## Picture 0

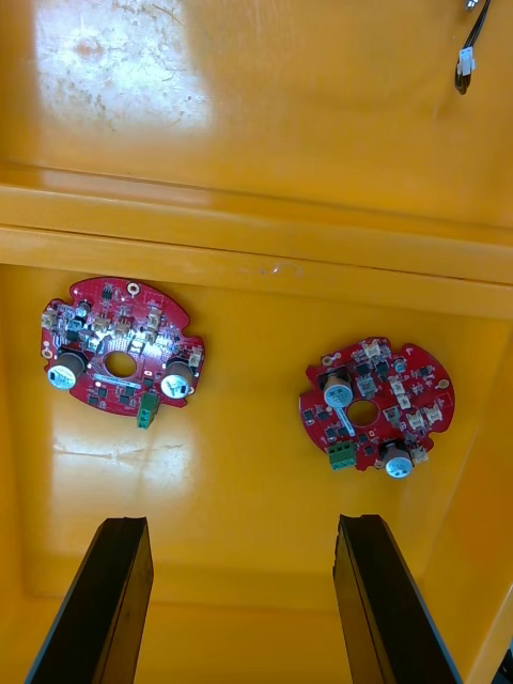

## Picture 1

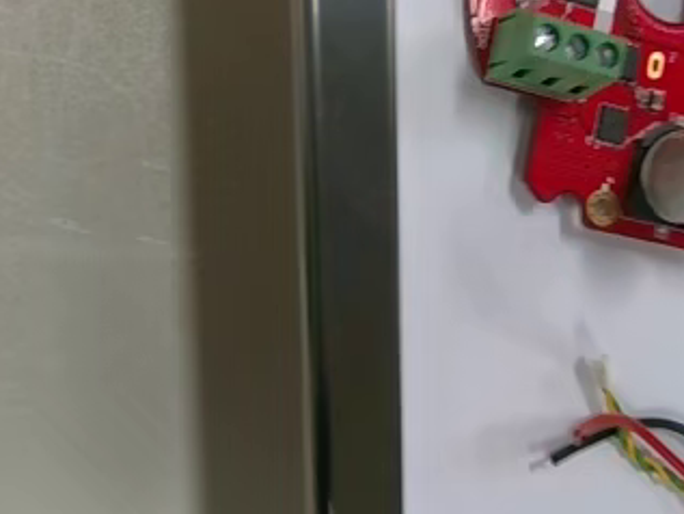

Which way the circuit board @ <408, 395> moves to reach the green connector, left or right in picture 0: left.
